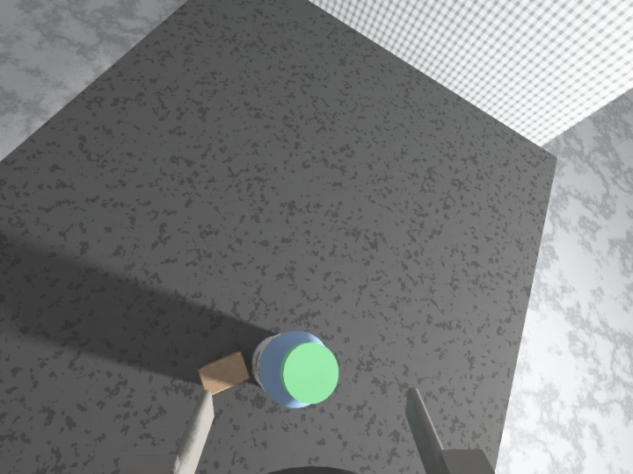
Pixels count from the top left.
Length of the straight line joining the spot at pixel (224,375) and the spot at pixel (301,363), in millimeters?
84
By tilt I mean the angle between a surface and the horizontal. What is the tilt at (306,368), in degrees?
0
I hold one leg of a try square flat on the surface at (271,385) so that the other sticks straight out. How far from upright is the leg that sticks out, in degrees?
69
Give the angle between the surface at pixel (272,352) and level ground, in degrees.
69
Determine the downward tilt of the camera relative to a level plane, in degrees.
66
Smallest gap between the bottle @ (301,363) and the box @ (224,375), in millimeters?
5
